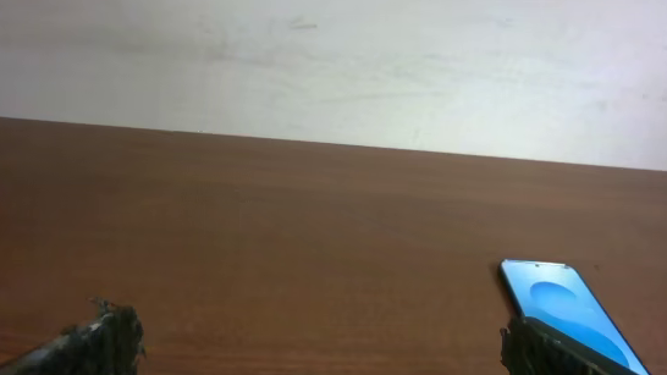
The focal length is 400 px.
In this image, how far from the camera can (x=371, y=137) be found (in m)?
0.629

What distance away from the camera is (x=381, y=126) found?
0.619 metres

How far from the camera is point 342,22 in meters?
0.549

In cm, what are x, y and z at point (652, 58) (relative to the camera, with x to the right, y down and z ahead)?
(45.3, -18.4, 56.4)

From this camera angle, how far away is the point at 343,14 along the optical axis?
543mm

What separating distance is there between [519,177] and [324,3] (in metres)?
0.372

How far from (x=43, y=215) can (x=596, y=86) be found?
0.735 metres

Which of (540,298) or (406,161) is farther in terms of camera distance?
(406,161)

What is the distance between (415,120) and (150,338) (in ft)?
1.541

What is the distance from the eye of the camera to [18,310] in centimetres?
30.1

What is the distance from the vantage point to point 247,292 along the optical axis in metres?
0.338

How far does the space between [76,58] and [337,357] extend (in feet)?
1.883

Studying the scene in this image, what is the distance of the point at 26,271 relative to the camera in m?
0.338

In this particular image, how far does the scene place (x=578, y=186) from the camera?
574 mm

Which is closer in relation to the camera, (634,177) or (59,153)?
(59,153)

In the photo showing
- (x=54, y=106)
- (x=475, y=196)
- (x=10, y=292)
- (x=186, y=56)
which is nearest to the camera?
(x=10, y=292)

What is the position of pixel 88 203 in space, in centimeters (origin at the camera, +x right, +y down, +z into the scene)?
(-27.2, 1.8, 43.5)

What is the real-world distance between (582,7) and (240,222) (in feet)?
1.732

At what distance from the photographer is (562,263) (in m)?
0.411

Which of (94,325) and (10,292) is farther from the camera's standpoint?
(10,292)

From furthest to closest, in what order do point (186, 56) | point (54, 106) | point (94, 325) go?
point (54, 106), point (186, 56), point (94, 325)

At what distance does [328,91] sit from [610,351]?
455 mm

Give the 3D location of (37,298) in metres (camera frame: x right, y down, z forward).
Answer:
(-0.238, 0.089, 0.312)
